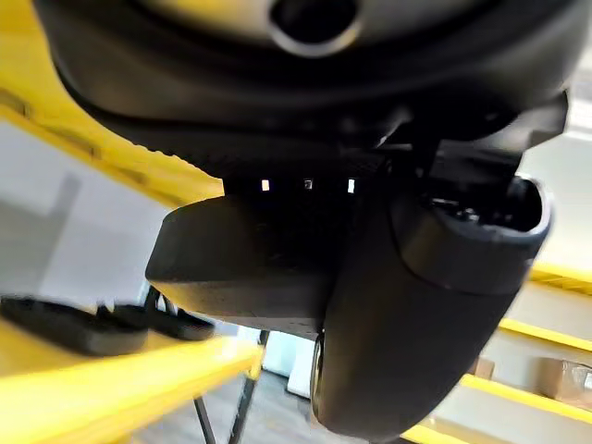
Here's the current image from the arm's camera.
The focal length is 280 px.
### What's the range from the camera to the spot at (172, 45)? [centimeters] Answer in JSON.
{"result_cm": 6.3}

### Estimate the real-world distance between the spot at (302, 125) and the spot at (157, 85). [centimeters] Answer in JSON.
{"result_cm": 3.6}

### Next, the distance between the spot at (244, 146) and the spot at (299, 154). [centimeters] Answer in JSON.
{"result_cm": 1.6}

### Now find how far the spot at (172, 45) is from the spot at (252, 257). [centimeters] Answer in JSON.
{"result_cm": 7.9}

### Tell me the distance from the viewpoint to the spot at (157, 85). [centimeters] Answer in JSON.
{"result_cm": 6.8}

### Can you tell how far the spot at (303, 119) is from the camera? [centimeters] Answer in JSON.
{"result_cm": 7.5}

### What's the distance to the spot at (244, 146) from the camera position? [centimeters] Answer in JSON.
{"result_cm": 8.3}

